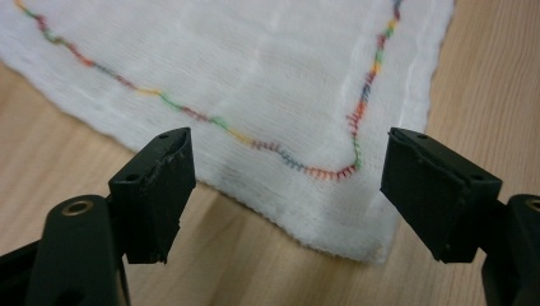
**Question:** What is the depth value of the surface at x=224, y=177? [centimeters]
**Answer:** about 12.2 centimeters

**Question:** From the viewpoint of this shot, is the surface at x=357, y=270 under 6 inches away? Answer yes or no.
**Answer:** yes

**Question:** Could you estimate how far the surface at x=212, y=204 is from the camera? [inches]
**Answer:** about 4.6 inches

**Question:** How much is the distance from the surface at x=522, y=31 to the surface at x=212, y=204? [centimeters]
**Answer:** about 21.1 centimeters

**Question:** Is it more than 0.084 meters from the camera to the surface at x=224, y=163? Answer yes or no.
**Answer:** yes

